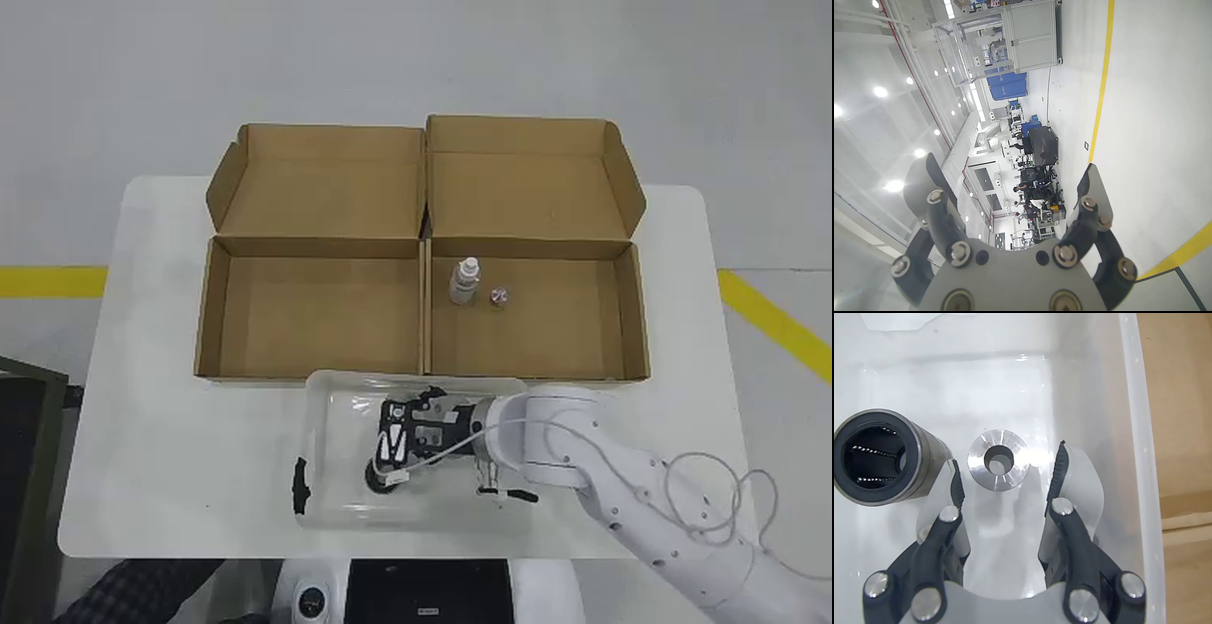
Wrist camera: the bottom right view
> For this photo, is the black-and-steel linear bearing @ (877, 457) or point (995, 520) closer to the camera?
The black-and-steel linear bearing @ (877, 457), by the look of it.
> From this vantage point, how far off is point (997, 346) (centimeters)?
Depth: 17.0 centimeters.
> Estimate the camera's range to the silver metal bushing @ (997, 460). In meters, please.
That's 0.135 meters.
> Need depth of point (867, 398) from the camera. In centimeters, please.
17.2 centimeters or so.
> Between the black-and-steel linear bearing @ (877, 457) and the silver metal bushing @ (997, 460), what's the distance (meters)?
I'd say 0.080 meters.
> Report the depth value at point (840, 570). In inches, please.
6.4 inches or so.
